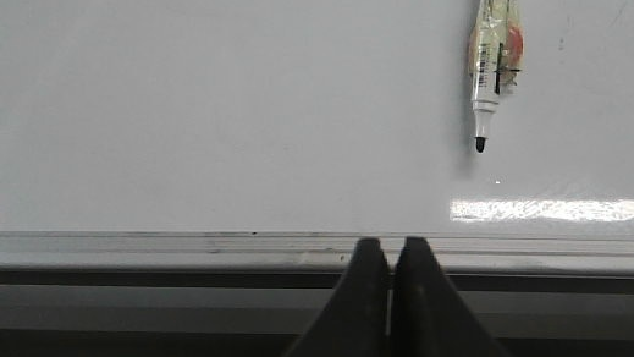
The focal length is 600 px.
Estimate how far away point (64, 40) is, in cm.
34.9
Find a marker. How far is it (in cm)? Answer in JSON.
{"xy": [495, 25], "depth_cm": 32.4}
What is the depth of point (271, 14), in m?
0.35
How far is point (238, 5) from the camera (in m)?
0.35
